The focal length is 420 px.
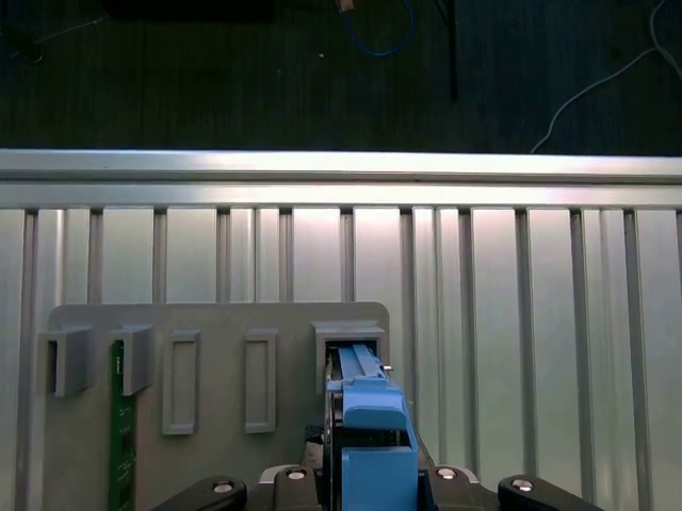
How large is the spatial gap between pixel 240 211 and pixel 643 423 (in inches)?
12.08

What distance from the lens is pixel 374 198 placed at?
27.8 cm

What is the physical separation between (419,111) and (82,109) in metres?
0.846

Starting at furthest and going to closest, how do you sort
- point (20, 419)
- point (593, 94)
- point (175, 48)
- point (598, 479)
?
point (593, 94)
point (175, 48)
point (598, 479)
point (20, 419)

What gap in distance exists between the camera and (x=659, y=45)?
46.61 inches

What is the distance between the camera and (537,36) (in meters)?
1.146

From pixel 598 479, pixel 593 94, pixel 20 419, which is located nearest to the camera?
pixel 20 419

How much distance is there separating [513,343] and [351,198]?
0.475 feet

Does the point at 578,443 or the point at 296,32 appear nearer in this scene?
the point at 578,443

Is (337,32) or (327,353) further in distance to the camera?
(337,32)

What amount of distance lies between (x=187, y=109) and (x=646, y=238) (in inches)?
40.59

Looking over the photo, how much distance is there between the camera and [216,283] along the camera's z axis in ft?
0.876

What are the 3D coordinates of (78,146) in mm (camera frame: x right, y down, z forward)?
(-648, -283, 1029)

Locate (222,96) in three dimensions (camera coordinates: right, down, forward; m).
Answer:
(-0.300, -0.415, 1.056)

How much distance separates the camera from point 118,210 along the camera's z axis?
0.265 metres

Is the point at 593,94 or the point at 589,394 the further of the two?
the point at 593,94

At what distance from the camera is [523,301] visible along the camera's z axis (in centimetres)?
28.5

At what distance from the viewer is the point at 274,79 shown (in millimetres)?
1069

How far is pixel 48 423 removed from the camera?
24.9 cm

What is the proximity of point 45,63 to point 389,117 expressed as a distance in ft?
2.846

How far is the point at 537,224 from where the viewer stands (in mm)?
287

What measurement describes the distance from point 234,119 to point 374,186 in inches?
34.71

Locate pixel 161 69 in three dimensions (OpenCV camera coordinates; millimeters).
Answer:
(-451, -480, 1048)
